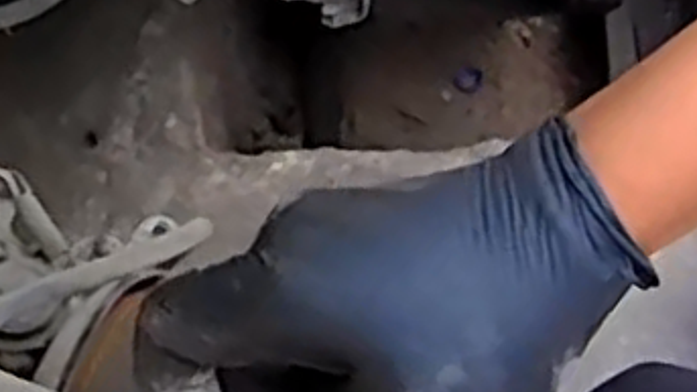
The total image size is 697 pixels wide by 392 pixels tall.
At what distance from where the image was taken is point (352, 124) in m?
1.89

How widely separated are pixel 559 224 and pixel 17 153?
1.02m

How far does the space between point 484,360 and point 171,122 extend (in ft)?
3.36

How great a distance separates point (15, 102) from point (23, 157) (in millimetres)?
61

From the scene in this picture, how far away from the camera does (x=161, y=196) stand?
1.26m

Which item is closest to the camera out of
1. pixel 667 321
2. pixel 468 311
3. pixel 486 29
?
pixel 468 311

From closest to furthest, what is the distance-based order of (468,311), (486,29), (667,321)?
1. (468,311)
2. (667,321)
3. (486,29)

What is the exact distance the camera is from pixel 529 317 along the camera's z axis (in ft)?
1.12

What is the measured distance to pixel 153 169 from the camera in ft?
4.21

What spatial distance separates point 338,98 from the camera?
185.5 cm

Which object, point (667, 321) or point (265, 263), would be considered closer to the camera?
point (265, 263)

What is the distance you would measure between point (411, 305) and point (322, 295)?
2.6 centimetres

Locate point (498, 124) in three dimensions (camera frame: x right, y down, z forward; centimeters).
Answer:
(24.1, -11.4, 190.1)

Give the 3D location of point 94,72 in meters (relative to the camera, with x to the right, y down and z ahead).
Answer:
(-0.273, -0.135, 1.340)

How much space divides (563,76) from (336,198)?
160.6 cm

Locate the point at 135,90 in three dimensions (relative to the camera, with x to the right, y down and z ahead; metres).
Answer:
(-0.229, -0.115, 1.332)

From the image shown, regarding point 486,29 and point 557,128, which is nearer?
point 557,128

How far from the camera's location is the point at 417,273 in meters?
0.34

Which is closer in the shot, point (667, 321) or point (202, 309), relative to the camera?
point (202, 309)

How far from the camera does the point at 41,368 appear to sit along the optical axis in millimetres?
622

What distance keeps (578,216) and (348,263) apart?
6.8 centimetres

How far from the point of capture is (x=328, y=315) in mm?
346

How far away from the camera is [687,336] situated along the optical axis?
3.550ft
